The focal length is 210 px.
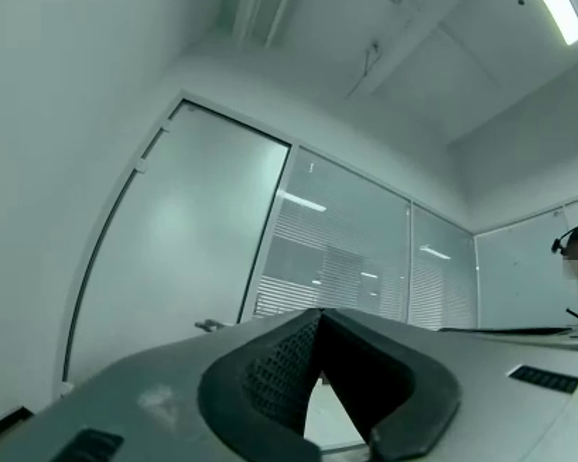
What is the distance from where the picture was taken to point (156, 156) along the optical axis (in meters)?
1.204

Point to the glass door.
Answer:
(163, 255)

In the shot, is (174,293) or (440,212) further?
(440,212)

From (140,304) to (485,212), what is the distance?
129.30 inches

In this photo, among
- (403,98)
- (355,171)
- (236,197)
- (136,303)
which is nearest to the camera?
(136,303)

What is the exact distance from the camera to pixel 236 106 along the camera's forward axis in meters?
1.431

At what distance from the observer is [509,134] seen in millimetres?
1639

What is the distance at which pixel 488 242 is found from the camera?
1.839m

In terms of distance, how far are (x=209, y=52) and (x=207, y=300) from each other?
1.950 meters

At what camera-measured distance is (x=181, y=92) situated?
1307mm

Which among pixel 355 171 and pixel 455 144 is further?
pixel 455 144

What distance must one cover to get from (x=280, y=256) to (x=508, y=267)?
7.685ft

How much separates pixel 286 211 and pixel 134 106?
1273 mm

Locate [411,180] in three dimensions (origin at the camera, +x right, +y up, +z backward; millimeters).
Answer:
(1226, 495, -1874)

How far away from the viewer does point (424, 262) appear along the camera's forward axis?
65.98 inches

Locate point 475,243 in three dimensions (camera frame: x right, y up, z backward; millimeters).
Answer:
(2193, -212, -1991)

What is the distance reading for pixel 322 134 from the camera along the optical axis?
5.350 feet

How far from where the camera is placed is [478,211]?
6.612 ft
